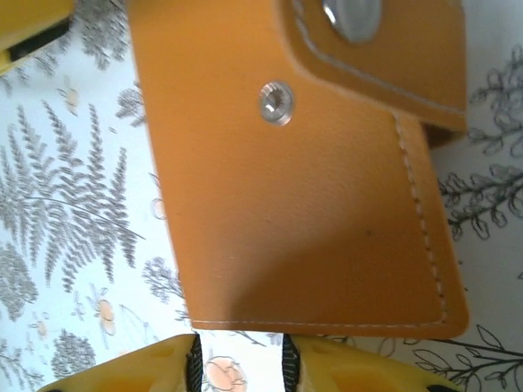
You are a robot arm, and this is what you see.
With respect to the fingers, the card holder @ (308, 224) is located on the right.
